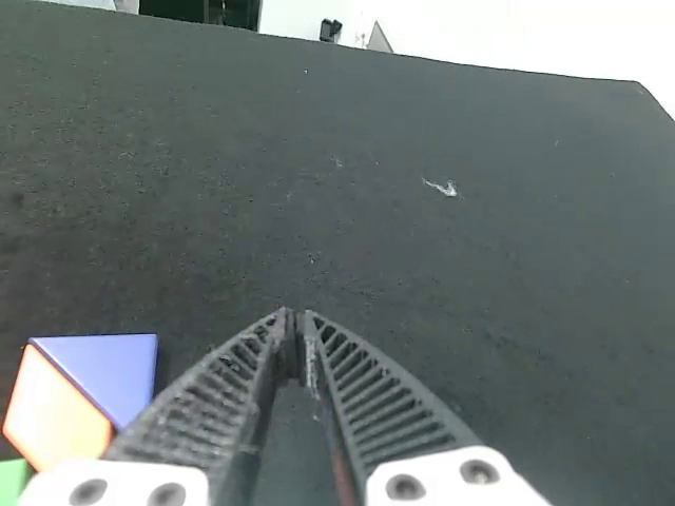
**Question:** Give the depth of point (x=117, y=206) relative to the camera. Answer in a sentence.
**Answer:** The camera is separated from point (x=117, y=206) by 23.9 centimeters.

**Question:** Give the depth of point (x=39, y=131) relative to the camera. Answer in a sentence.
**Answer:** The camera is separated from point (x=39, y=131) by 26.3 centimeters.

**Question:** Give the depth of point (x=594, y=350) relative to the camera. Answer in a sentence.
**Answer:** The camera is separated from point (x=594, y=350) by 23.3 centimeters.

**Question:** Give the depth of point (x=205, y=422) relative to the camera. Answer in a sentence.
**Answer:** The camera is separated from point (x=205, y=422) by 8.9 centimeters.

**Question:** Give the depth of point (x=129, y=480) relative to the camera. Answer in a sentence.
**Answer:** The camera is separated from point (x=129, y=480) by 7.4 centimeters.

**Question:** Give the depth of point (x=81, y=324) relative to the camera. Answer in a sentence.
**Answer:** The camera is separated from point (x=81, y=324) by 19.8 centimeters.

